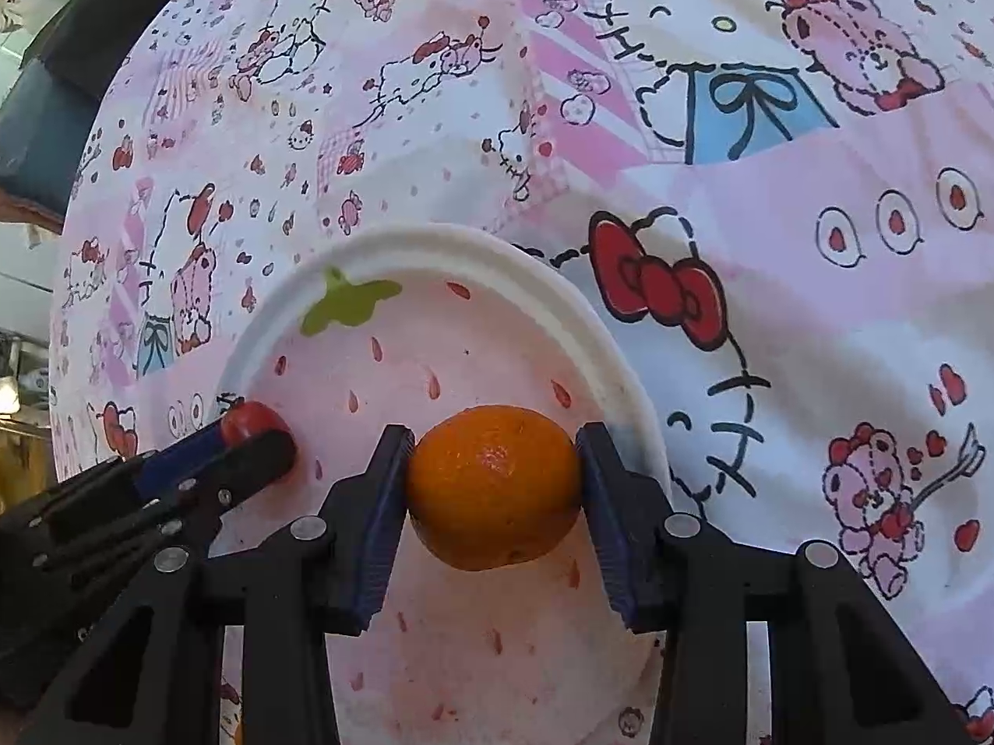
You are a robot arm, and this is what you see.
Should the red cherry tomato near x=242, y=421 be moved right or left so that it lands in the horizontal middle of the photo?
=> right
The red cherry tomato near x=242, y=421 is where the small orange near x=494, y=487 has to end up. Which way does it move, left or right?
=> left
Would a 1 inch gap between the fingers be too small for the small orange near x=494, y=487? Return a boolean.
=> true
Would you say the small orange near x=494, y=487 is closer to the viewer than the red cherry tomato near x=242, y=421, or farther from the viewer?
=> closer
